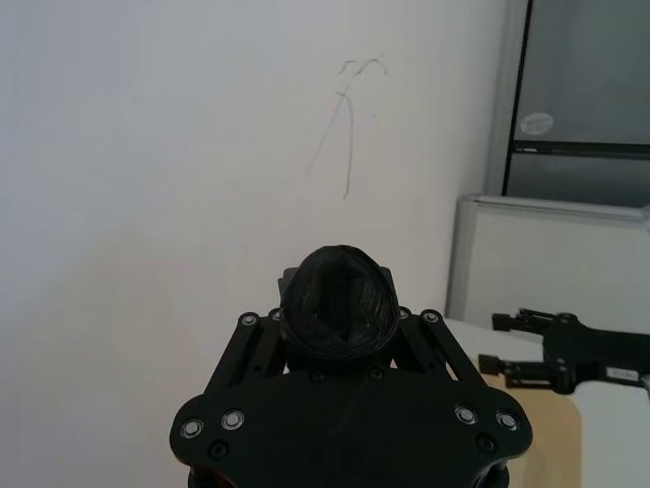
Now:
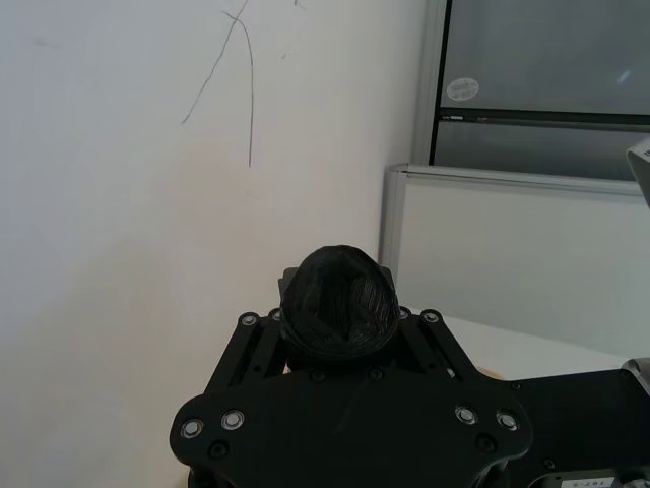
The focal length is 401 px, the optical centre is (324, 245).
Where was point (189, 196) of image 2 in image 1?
[305, 225]
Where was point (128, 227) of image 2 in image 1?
[268, 246]
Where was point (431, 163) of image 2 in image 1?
[503, 193]
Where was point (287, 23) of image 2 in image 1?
[379, 89]
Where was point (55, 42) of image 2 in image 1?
[241, 131]
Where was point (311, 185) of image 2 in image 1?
[392, 215]
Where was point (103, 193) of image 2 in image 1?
[256, 224]
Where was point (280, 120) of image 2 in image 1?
[370, 164]
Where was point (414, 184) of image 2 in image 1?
[486, 213]
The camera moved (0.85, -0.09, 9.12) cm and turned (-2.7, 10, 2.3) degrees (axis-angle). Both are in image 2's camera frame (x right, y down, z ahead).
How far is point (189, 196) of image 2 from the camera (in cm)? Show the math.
Same point in image 1: (305, 225)
Lens distortion: small
Corrected for the turn = (305, 225) rotated by (2.7, -10, -2.3) degrees = (232, 207)
Parallax in x = 232 - 189 = 43 px
Pixels from centre = 232 - 324 = -92 px
Depth = (focal length × move right - pixels from centre × move ahead) / parallax = (401 × 0.85 - (-92) × 9.12) / 43 = (340.85 - (-839.04)) / 43 = 1179.89 / 43 = 27.4 cm
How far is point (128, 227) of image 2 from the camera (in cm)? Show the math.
Same point in image 1: (268, 246)
Lens distortion: small
Corrected for the turn = (268, 246) rotated by (2.7, -10, -2.3) degrees = (194, 230)
Parallax in x = 194 - 128 = 66 px
Pixels from centre = 194 - 324 = -130 px
Depth = (focal length × move right - pixels from centre × move ahead) / parallax = (401 × 0.85 - (-130) × 9.12) / 66 = (340.85 - (-1185.6)) / 66 = 1526.45 / 66 = 23.1 cm
